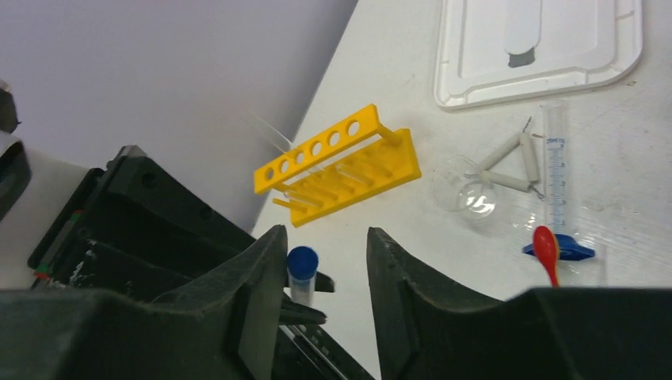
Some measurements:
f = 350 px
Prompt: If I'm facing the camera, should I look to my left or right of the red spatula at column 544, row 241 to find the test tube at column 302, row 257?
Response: right

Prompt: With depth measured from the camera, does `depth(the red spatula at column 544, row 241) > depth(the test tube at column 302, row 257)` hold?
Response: yes

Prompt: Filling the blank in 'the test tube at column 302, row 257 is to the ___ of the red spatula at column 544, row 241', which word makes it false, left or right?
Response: right

